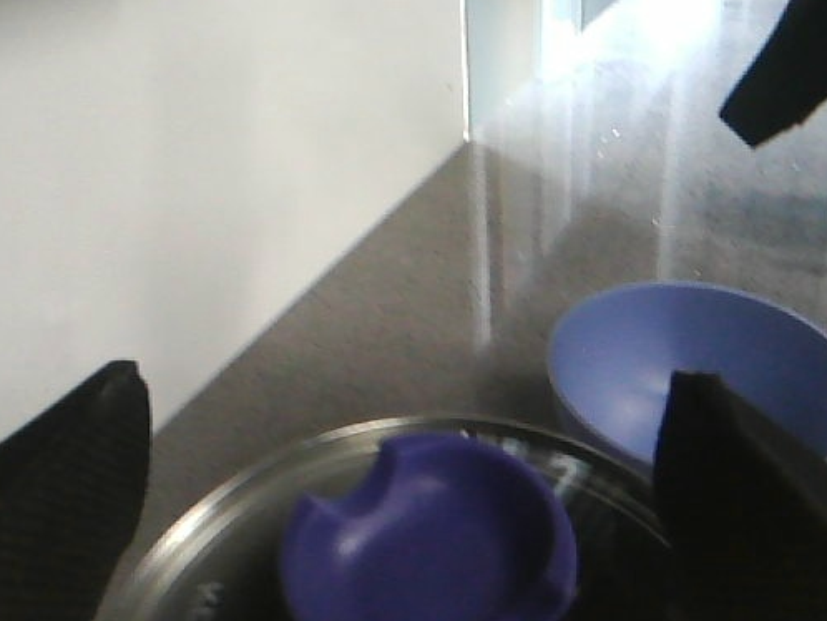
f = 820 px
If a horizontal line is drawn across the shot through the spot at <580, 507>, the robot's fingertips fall above it.
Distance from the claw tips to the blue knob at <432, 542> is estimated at 0.074 metres.
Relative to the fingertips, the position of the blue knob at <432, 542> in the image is lower.
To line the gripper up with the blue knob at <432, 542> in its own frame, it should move 0.006 metres right and 0.061 metres down.
